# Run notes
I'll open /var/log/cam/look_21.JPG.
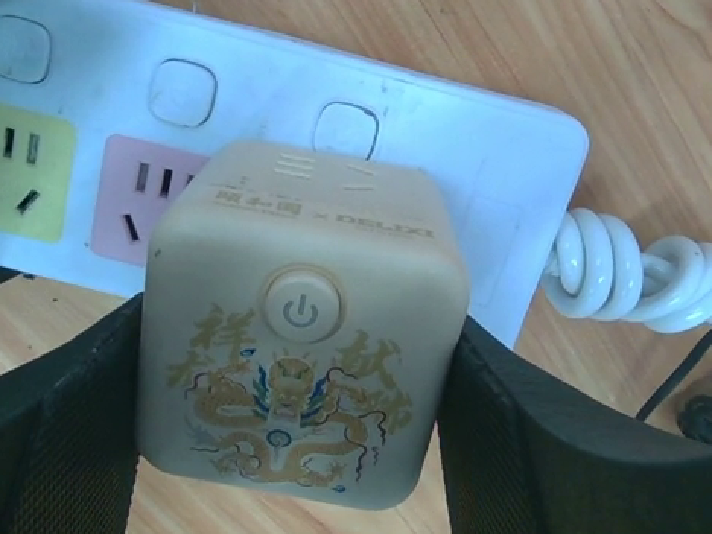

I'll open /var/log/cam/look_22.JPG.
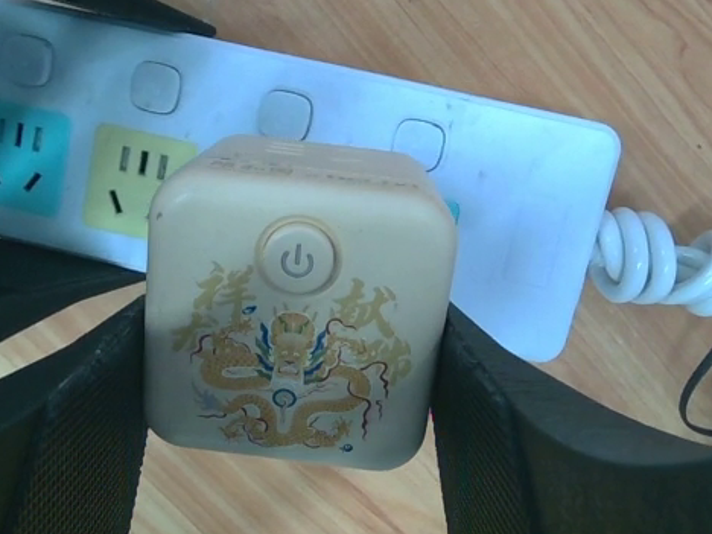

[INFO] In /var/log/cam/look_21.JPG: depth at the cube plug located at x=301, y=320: 11.2 cm
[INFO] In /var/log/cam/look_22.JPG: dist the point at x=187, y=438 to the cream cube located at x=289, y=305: 3.3 cm
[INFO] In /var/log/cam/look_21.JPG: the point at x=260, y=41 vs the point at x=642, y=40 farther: The point at x=642, y=40
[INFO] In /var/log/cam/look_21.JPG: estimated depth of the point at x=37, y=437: 8.2 cm
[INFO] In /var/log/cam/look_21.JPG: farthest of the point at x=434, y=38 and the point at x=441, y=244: The point at x=434, y=38
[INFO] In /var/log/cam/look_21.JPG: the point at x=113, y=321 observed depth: 12.0 cm
